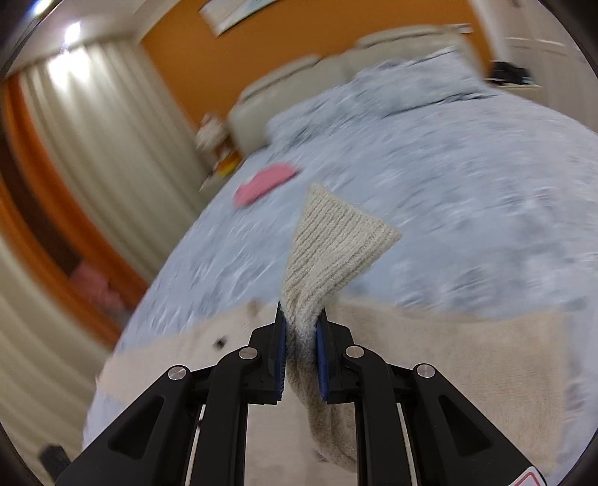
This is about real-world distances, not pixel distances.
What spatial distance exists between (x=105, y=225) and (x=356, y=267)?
1472mm

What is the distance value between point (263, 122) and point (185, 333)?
4.573 ft

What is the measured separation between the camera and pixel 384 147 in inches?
23.30

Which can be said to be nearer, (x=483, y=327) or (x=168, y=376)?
(x=168, y=376)

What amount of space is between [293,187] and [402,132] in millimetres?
403

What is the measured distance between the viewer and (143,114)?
125.9cm

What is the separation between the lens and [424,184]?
390 millimetres

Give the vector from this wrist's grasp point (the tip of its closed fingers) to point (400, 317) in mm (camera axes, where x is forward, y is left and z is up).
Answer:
(103, -109, -36)

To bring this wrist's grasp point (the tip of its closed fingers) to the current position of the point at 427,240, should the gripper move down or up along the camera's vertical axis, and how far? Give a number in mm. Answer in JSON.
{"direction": "up", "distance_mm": 53}

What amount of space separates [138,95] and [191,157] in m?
0.787

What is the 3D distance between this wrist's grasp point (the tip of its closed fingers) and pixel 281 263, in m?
0.295

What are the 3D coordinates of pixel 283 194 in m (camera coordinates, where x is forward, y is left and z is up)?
(0.656, 0.048, 0.165)

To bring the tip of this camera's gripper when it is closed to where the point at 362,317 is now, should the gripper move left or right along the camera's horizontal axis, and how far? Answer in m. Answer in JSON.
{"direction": "right", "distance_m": 0.070}

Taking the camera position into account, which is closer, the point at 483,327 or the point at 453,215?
the point at 483,327

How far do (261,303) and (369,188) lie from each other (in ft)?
1.052

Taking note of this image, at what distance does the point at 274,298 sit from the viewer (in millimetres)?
361

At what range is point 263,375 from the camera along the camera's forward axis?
7.2 cm

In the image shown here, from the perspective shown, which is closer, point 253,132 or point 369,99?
point 369,99

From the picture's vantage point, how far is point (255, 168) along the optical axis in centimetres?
107.5

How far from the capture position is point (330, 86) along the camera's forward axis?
1.137m

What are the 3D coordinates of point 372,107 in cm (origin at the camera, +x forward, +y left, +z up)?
(88.6, -33.1, 66.5)

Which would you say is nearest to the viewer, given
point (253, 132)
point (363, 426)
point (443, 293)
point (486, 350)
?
point (363, 426)

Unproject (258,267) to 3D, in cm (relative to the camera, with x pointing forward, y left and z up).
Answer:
(44.6, 8.3, -3.1)

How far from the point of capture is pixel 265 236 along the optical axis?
0.522m

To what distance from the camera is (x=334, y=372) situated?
0.073 meters

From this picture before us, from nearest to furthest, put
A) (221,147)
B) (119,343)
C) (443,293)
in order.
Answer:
(443,293) < (119,343) < (221,147)

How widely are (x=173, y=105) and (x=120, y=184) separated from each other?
101.6cm
